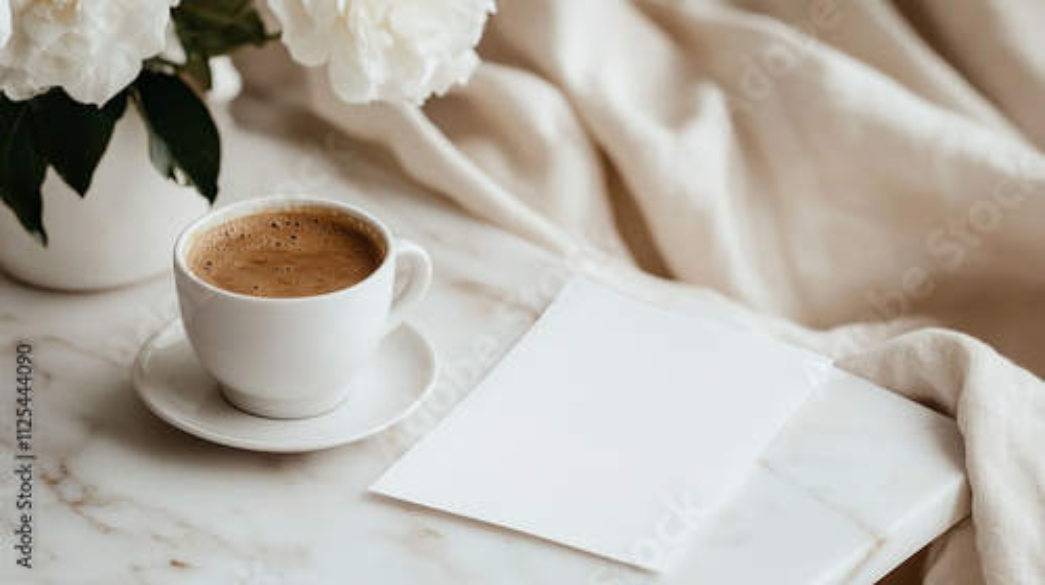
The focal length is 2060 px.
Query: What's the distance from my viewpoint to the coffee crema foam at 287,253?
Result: 0.905 m.
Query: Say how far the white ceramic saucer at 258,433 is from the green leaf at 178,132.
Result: 0.152 m.
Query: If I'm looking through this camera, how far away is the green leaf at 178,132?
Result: 0.948 m.
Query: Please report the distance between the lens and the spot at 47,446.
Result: 0.904 m.
